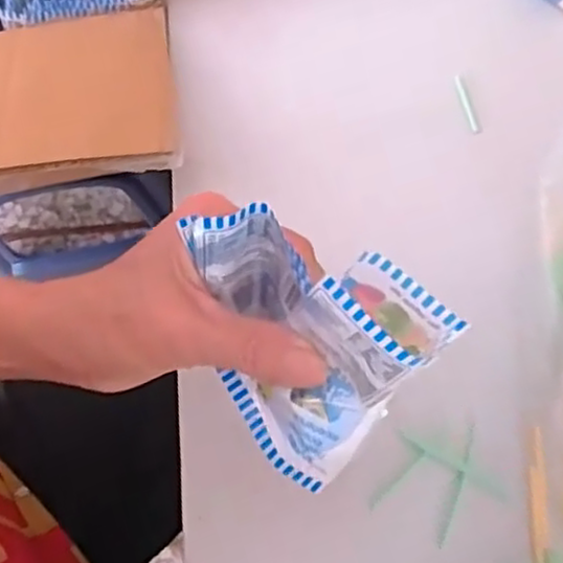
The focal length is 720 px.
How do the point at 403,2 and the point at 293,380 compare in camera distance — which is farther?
the point at 403,2

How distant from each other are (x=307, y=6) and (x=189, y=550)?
33.2cm

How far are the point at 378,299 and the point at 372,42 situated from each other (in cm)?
26.4

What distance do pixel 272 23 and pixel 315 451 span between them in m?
0.294

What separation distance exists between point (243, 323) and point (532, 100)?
25.4 cm

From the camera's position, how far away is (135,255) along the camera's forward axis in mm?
286

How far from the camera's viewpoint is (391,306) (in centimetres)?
24.2

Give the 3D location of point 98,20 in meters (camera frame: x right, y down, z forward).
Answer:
(-0.113, -0.161, 0.430)

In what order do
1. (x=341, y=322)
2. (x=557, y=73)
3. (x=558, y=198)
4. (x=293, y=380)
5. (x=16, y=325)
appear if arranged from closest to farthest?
(x=341, y=322) → (x=293, y=380) → (x=16, y=325) → (x=558, y=198) → (x=557, y=73)

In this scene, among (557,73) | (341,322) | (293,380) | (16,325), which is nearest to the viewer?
(341,322)

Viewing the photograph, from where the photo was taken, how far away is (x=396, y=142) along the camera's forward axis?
43.3cm

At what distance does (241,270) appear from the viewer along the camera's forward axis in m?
0.278

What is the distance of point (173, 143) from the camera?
1.210 feet

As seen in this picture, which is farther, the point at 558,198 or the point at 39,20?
the point at 39,20

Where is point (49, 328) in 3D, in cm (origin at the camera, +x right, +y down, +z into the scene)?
(-9.2, 1.8, 29.0)

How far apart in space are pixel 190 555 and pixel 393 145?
25.3 cm

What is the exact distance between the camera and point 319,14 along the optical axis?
1.499ft

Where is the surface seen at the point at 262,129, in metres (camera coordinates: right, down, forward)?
(-0.012, -0.095, 0.442)

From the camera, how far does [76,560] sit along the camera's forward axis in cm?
47.8

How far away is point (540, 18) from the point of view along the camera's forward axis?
437 mm

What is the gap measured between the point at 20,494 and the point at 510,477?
0.979ft

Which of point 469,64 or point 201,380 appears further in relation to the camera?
point 469,64

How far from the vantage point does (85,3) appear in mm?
434
